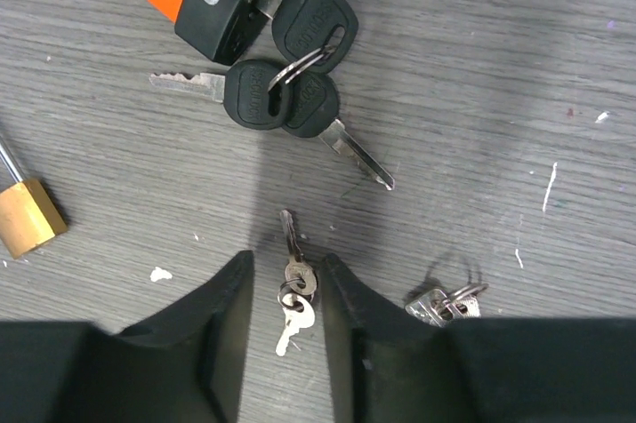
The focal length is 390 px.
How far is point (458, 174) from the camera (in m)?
0.13
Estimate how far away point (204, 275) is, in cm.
16.5
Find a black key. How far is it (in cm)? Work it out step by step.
Pixel: (311, 18)
Opposite edges: (273, 35), (355, 35)
Size in pixels = 355 - 273 = 82 px
Real size ≈ 2.4 cm
Distance from the camera = focal length · real size / size in pixels = 390 · 2.4 / 82 = 11.4 cm
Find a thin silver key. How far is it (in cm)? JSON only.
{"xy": [298, 271], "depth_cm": 15.3}
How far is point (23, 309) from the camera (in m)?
0.19
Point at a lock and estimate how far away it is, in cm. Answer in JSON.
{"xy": [20, 211], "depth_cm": 15.9}
